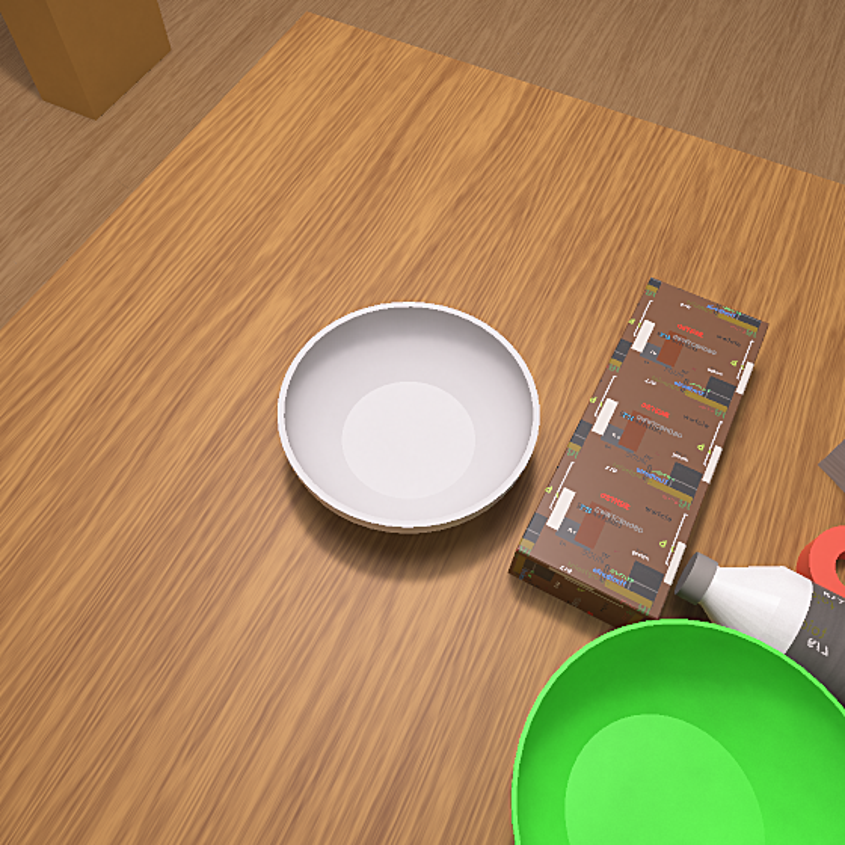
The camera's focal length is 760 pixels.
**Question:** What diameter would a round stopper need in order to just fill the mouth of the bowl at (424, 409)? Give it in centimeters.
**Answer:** 17

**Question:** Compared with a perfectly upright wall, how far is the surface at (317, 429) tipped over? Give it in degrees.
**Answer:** 54

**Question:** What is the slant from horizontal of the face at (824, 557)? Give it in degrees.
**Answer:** 0

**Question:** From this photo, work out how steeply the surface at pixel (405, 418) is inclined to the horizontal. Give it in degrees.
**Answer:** 0

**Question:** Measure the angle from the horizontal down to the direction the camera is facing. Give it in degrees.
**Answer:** 60

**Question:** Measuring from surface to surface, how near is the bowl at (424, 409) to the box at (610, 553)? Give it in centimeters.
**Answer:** 2

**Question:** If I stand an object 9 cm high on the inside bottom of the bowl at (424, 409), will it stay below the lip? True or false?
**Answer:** false

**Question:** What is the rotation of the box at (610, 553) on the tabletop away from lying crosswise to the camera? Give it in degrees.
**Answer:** 62

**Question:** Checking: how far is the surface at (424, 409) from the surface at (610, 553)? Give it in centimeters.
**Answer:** 17

